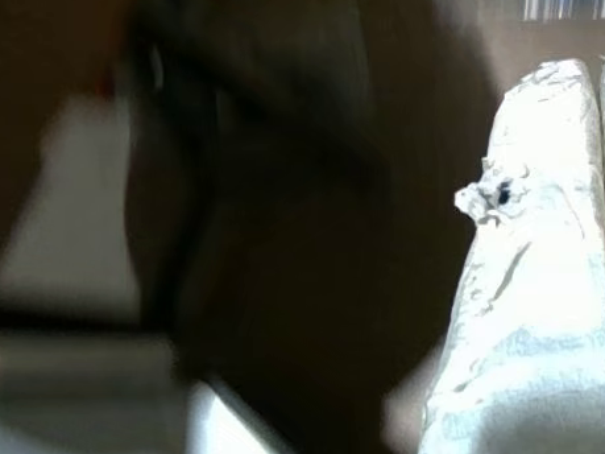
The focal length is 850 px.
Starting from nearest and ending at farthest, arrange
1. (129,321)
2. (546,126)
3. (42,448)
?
(546,126) < (42,448) < (129,321)

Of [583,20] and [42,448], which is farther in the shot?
[583,20]

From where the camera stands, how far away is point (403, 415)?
727 millimetres

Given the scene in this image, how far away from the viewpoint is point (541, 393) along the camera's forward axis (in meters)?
0.070

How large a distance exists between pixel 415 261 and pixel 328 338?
98 millimetres

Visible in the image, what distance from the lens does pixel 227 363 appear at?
78.2 cm

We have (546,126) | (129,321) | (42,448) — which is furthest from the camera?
(129,321)

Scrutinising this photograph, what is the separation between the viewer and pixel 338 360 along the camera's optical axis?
2.456ft

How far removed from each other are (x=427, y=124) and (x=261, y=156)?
0.486ft

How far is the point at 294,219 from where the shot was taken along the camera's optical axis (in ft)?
2.525

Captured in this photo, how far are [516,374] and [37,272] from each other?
0.823 meters

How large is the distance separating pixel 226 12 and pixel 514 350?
0.777 meters

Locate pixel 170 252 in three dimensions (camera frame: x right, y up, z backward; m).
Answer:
(-0.109, -0.020, -0.790)

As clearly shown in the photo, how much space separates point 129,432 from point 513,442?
48.3 cm

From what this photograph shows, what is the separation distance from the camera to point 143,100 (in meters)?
0.833

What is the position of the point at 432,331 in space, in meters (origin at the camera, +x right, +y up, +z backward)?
(0.108, -0.088, -0.724)

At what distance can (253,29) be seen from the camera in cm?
80.7

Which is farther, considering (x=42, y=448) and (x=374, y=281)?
(x=374, y=281)

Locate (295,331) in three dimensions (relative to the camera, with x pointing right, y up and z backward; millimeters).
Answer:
(-3, -88, -764)

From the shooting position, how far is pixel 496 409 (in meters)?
0.070

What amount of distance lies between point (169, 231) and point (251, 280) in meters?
0.089

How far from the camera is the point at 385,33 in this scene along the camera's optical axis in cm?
76.6

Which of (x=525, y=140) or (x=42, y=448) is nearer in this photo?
(x=525, y=140)
